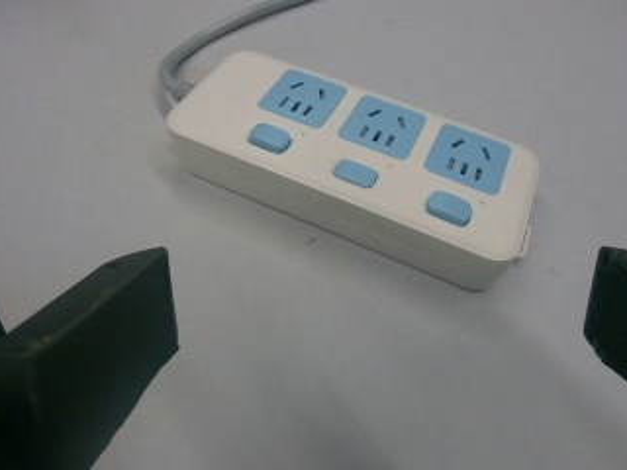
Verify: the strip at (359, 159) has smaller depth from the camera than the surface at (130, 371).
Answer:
no
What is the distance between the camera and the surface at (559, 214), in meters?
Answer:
0.207 m
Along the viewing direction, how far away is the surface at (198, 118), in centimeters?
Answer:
19.7 cm
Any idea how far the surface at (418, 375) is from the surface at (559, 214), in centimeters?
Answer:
11.5 cm
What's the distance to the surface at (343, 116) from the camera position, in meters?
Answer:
0.200 m
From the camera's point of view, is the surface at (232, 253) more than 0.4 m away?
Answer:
no
